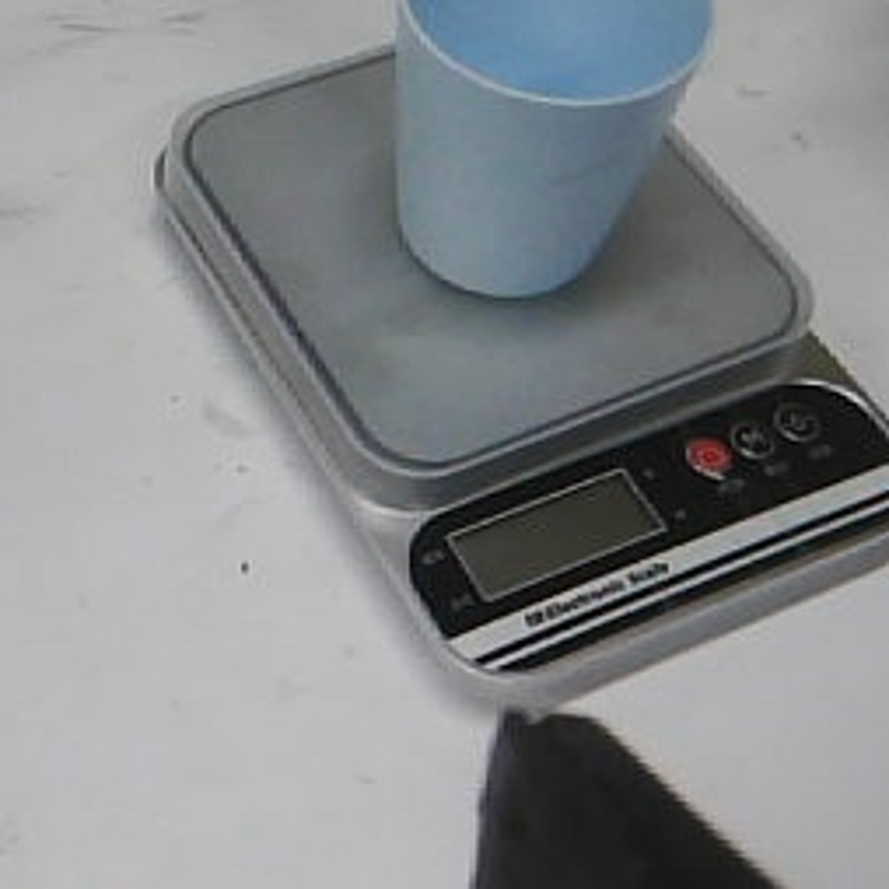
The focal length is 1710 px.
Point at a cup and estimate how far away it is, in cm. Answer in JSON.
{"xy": [558, 15], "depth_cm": 44.9}
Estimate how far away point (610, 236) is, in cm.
47.6
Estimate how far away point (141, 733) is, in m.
0.419
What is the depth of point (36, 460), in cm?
46.7
